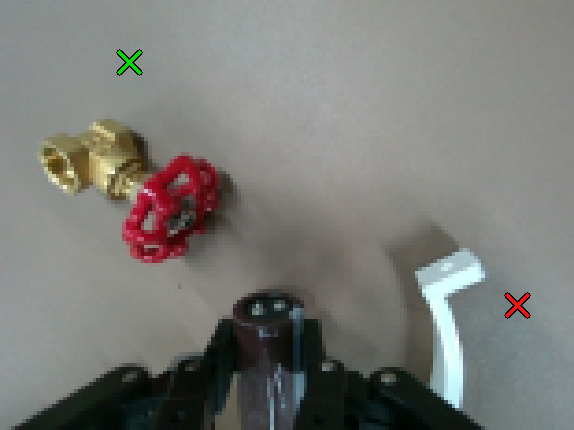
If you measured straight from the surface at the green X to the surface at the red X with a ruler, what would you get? 222 mm
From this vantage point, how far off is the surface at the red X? 159 mm
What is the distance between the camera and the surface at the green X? 174 mm
